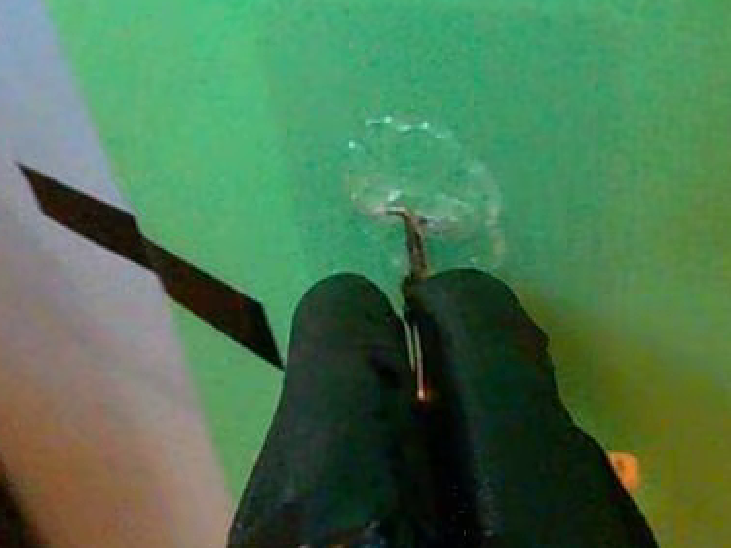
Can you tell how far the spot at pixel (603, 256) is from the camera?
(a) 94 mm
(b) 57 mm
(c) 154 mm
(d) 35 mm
a
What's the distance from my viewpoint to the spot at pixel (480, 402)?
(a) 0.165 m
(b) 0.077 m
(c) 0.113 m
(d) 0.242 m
b
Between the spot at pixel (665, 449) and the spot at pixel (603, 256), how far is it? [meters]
0.028 m
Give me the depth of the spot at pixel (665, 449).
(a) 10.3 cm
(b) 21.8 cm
a
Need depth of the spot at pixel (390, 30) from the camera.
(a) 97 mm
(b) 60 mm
a
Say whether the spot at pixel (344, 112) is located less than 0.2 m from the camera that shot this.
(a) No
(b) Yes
b
